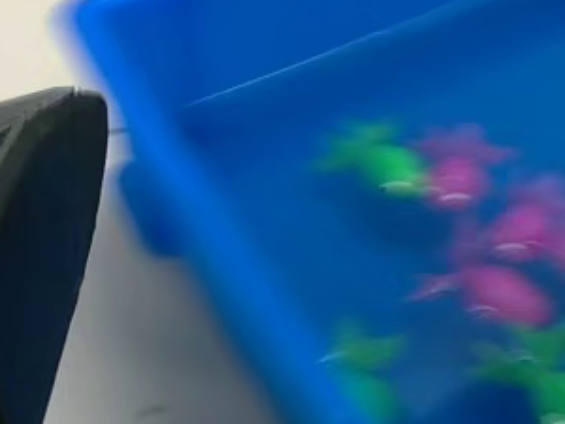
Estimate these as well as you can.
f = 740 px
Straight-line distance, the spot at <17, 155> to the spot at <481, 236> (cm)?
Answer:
19.0 cm
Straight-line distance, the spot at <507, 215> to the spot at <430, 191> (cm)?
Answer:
2.7 cm
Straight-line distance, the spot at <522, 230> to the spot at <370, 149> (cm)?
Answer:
6.0 cm
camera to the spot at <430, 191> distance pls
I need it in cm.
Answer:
25.2 cm
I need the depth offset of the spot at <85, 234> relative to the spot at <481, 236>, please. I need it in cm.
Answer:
-14.5 cm
